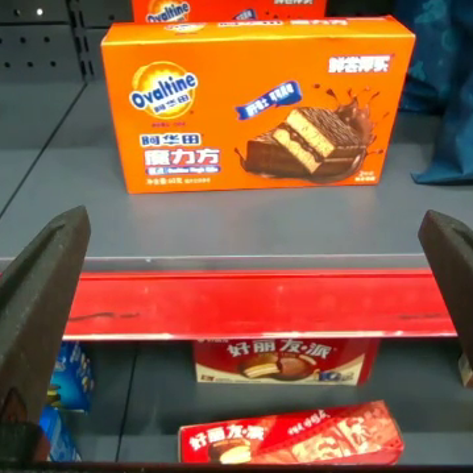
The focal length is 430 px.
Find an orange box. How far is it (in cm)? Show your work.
Position in the image: (256, 98)
Endpoints: (111, 108), (398, 102)
Apparent span = √((398 - 111)² + (108 - 102)²) = 287 px
Actual span ≈ 17.9 cm
Distance = focal length × actual span / apparent span = 430 × 17.9 / 287 = 26.8 cm
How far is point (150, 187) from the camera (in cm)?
30.3
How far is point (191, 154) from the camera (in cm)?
28.8
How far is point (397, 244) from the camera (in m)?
0.257
